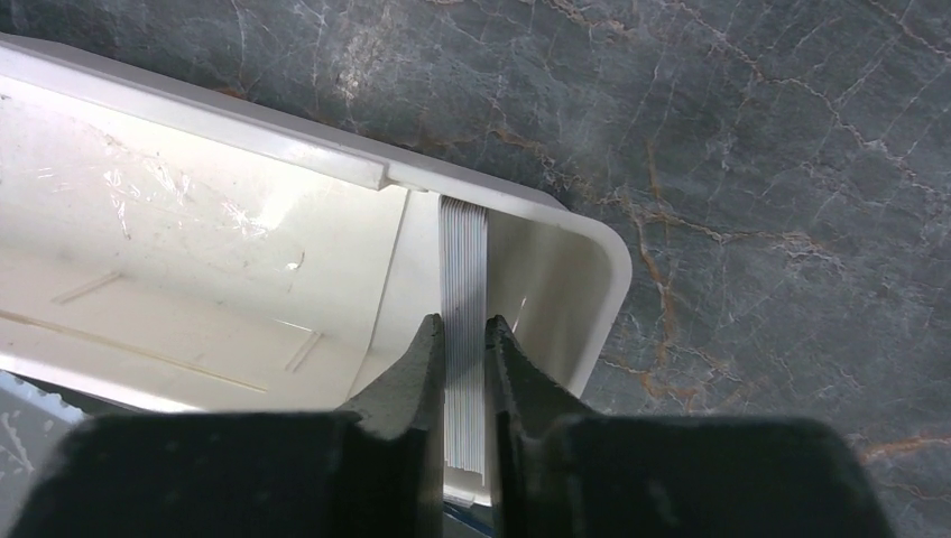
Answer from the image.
Prompt: How close are the fingertips to the white tray near (219, 229), distance-wise?
Response: 110 mm.

